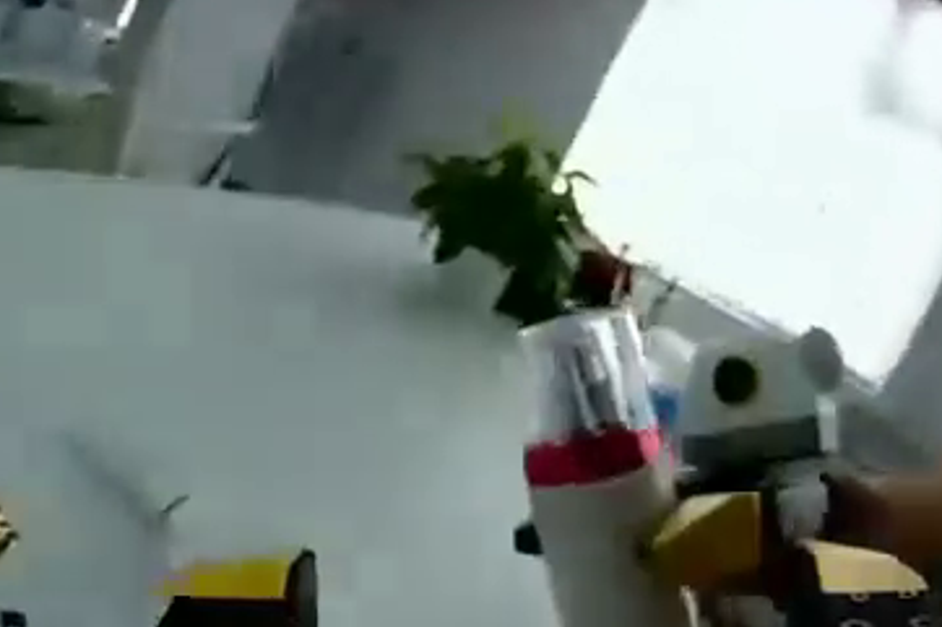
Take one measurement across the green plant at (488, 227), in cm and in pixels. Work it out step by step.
True span ≈ 31.8 cm
Opposite edges: (424, 222), (585, 236)
Span in the image = √((585 − 424)² + (236 − 222)²) = 162 px
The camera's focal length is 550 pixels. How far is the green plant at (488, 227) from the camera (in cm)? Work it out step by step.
Depth = focal length × true span ÷ span in the image = 550 × 31.8 ÷ 162 = 108.0 cm
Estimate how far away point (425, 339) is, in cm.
87.1
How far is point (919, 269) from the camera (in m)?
1.857
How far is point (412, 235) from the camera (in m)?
1.512
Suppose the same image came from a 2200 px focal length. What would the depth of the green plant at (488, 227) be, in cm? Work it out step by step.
Depth = focal length × true span ÷ span in the image = 2200 × 31.8 ÷ 162 = 431.9 cm
